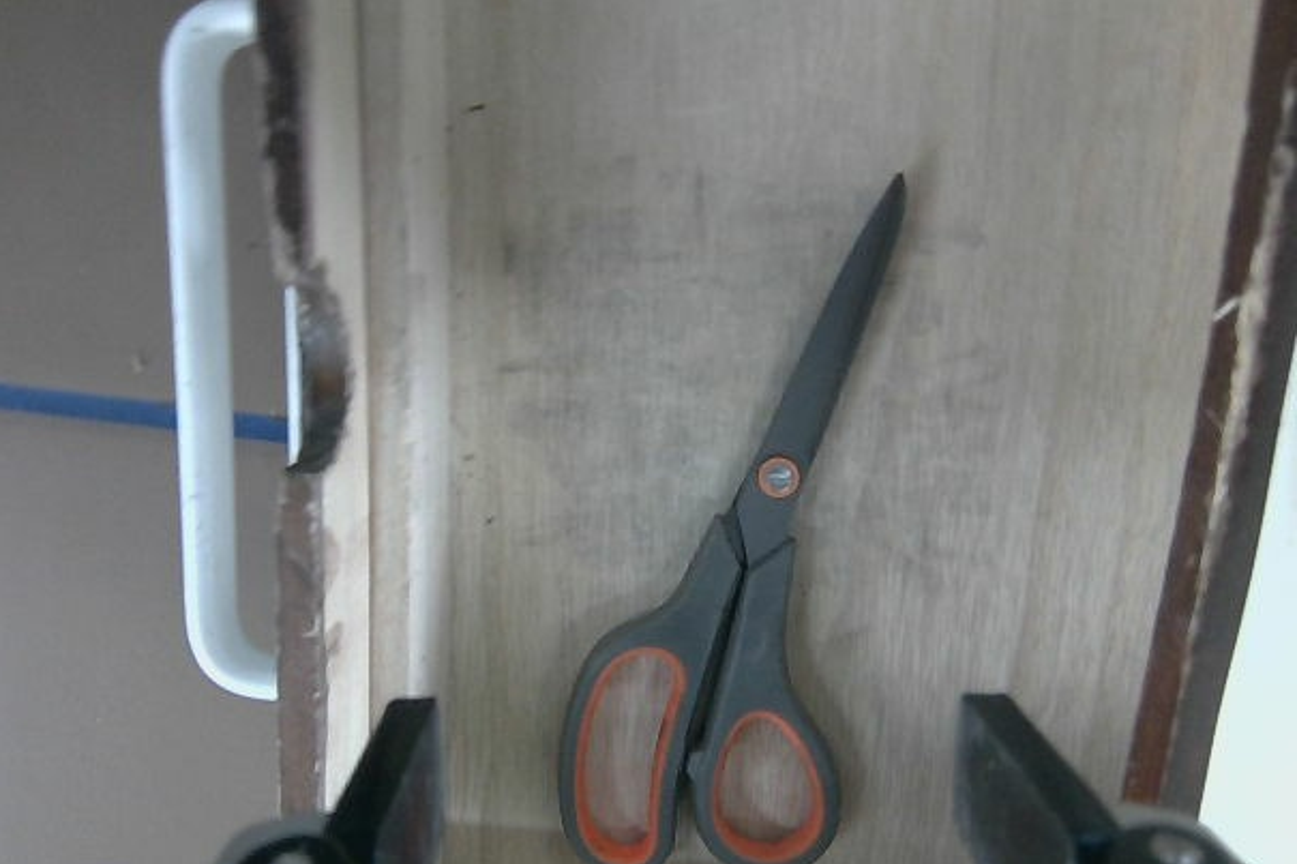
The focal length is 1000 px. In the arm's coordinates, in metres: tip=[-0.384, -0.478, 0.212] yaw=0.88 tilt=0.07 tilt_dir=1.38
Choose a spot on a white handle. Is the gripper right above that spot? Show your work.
White handle: at (213, 28)
Spot straight below the gripper: (653, 549)
Error right in the image ≈ -0.097 m
Error up in the image ≈ 0.126 m
Image right, in the arm's axes = (cos(yaw), sin(yaw)) = (cos(0.88), sin(0.88)) = (0.637, 0.771)
Image up, in the arm's axes = (-sin(yaw), cos(yaw)) = (-0.771, 0.637)
Move = error right × image right + error up × image up = -0.097 × (0.637, 0.771) + 0.126 × (-0.771, 0.637) = (-0.159, 0.005) m
Target = tip + move = (-0.384, -0.478) + (-0.159, 0.005) = (-0.543, -0.473) m
Distance to move = √((-0.159)² + 0.005²) = 0.159 m
Lined up (within 0.02 m)? 0.159 ≥ 0.02, so no
